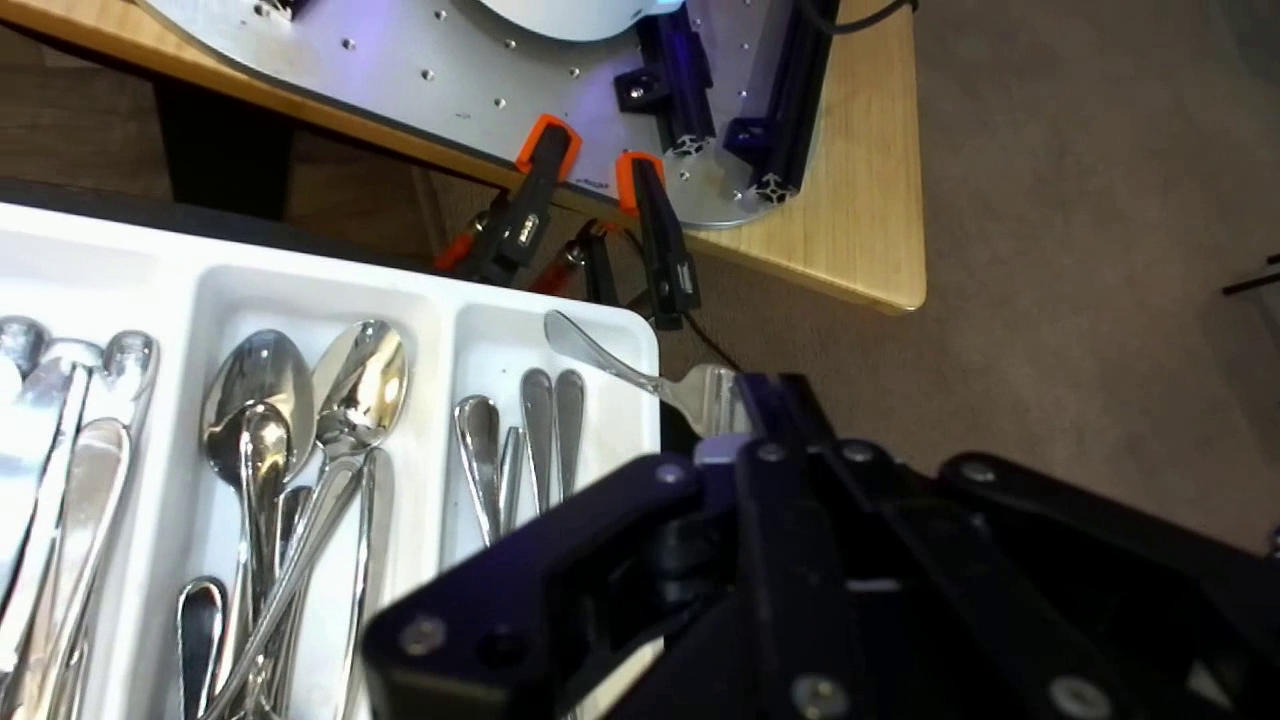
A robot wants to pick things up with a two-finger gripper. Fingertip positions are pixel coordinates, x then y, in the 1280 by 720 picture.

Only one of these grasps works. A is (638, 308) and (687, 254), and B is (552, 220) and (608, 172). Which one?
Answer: A

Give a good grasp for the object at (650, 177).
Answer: [[614, 251], [700, 262]]

